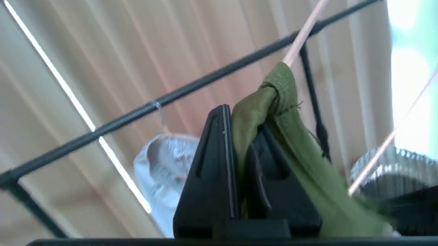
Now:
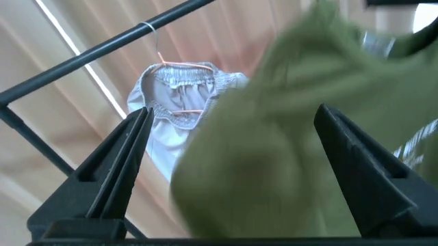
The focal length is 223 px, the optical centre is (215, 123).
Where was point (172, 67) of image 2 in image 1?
[177, 139]
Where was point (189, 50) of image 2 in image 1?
[191, 115]
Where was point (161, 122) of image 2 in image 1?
[163, 186]
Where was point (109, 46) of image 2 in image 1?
[121, 121]
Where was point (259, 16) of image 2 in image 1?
[253, 84]
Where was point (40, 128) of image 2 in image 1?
[43, 191]
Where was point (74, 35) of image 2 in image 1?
[87, 106]
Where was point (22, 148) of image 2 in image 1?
[22, 212]
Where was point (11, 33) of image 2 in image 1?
[32, 107]
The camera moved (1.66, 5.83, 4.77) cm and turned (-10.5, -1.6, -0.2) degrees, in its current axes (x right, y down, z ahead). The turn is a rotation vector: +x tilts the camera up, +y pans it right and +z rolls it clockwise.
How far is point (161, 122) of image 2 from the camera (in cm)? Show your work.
Match in image 1: (163, 186)
Lens distortion: small
Without the rotation = (163, 186) rotated by (10.5, 1.6, 0.2) degrees = (171, 143)
Shift in y = 143 - 122 = 21 px
Pixels from centre = 143 - 123 = 20 px
Depth = (focal length * move down - pixels from centre * move ahead) / shift = (223 * 5.83 - 20 * 4.77) / 21 = (1300.09 - 95.4) / 21 = 1204.69 / 21 = 57.4 cm
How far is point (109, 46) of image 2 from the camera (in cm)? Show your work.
Match in image 1: (121, 121)
Lens distortion: small
Without the rotation = (121, 121) rotated by (10.5, 1.6, 0.2) degrees = (127, 80)
Shift in y = 80 - 46 = 34 px
Pixels from centre = 80 - 123 = -43 px
Depth = (focal length * move down - pixels from centre * move ahead) / shift = (223 * 5.83 - (-43) * 4.77) / 34 = (1300.09 - (-205.11)) / 34 = 1505.2 / 34 = 44.3 cm
